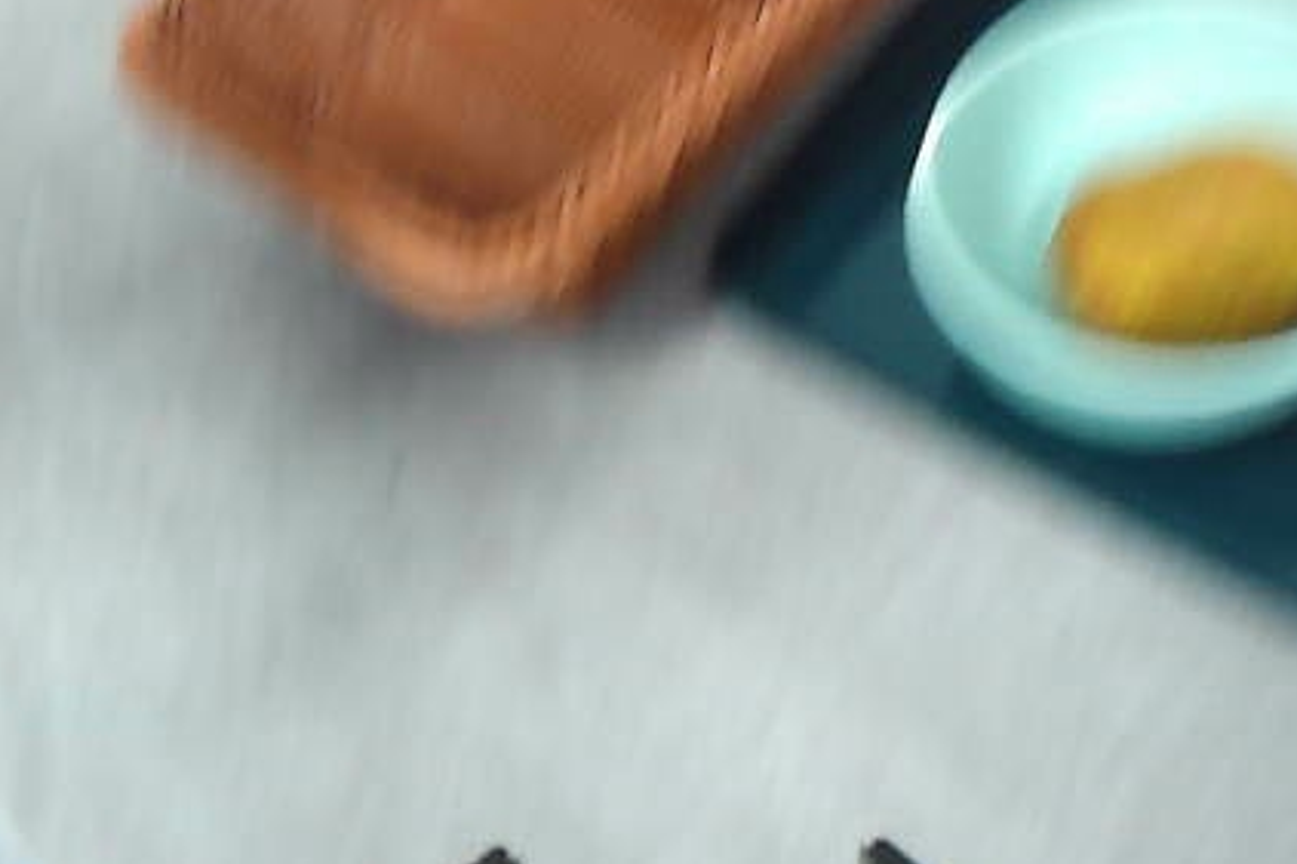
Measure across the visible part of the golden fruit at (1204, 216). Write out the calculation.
Physical size ≈ 4.9 cm
Edge pixels: (1199, 144), (1213, 344)
Apparent size = sqrt((1213 - 1199)^2 + (344 - 144)^2) = 200 px
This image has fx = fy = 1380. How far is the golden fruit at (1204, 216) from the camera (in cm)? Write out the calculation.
Distance from the camera = focal length * physical size / apparent size = 1380 * 4.9 / 200 = 33.8 cm
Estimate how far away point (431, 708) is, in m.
0.372
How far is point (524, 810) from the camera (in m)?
0.354
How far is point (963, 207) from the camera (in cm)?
35.1
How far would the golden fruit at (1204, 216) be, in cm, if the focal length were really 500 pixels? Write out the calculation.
Distance from the camera = focal length * physical size / apparent size = 500 * 4.9 / 200 = 12.2 cm
